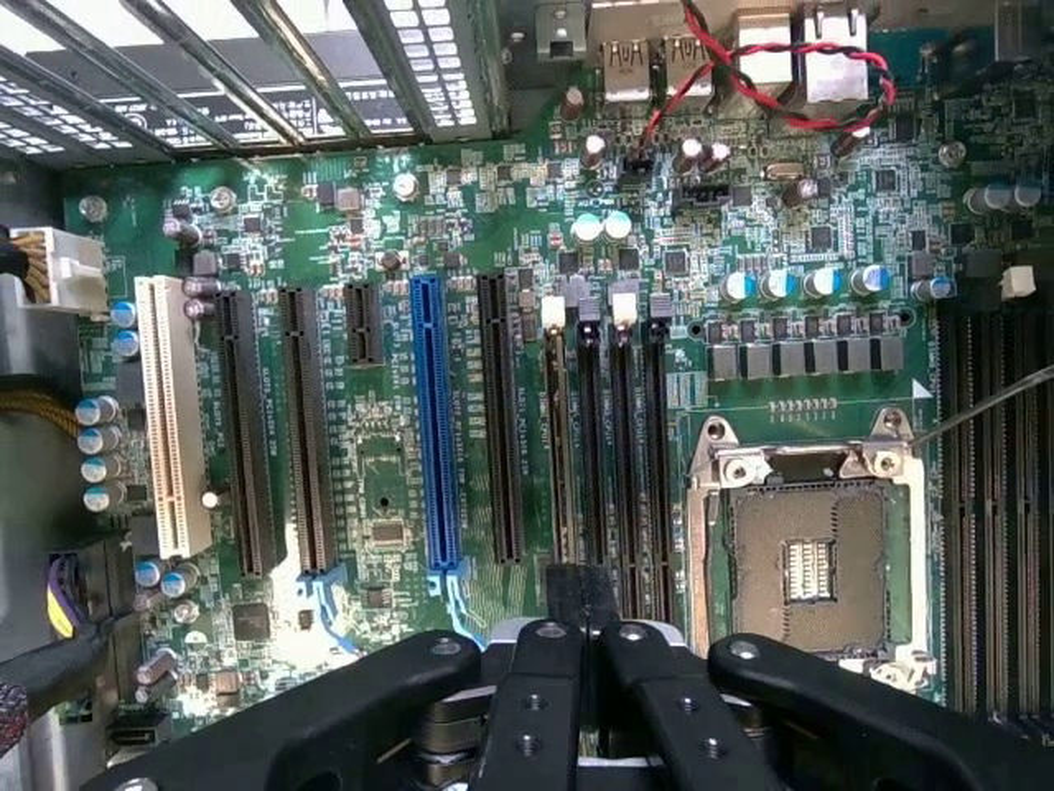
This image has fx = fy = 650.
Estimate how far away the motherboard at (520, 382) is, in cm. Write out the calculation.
Real size: about 26.6 cm
Edges: (118, 400), (939, 365)
Size in the image = sqrt((939 - 118)^2 + (400 - 365)^2) = 822 px
Depth = focal length * real size / size in the image = 650 * 26.6 / 822 = 21.0 cm
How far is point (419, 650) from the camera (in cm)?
10.6
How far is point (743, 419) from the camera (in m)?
0.21
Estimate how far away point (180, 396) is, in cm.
20.0
